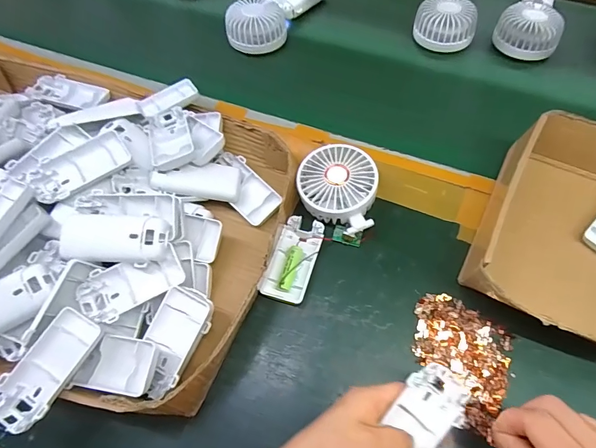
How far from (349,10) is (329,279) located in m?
0.46

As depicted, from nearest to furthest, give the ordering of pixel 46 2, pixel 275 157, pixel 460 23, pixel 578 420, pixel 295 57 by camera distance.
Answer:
pixel 578 420 → pixel 275 157 → pixel 460 23 → pixel 295 57 → pixel 46 2

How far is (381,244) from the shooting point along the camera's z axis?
0.41 m

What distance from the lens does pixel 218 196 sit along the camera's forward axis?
0.44 meters

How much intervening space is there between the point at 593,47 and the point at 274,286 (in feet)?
1.86

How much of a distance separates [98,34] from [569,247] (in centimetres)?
97.5

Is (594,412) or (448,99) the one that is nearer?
(594,412)

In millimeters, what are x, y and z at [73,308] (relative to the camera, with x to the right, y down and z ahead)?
(-201, 77, 363)

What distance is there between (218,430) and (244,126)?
12.99 inches

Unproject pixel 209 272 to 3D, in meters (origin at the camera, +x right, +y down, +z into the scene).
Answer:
(-0.088, 0.049, 0.394)

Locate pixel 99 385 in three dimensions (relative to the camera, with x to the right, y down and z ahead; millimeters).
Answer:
(-172, 142, 346)

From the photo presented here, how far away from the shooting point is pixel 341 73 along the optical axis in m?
0.56

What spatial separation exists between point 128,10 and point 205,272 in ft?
2.13

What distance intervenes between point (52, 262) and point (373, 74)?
45.3cm

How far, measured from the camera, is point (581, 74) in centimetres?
51.9

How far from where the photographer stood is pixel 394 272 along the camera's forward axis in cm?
39.3

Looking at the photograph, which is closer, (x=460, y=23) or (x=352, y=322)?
(x=352, y=322)

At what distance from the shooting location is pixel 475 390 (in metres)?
0.33

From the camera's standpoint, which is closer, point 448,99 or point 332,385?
point 332,385

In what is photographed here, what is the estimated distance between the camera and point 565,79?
0.52 metres

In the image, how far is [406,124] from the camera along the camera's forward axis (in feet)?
1.77

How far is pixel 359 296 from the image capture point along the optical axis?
388 millimetres

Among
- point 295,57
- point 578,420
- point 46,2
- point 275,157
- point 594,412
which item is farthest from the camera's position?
point 46,2
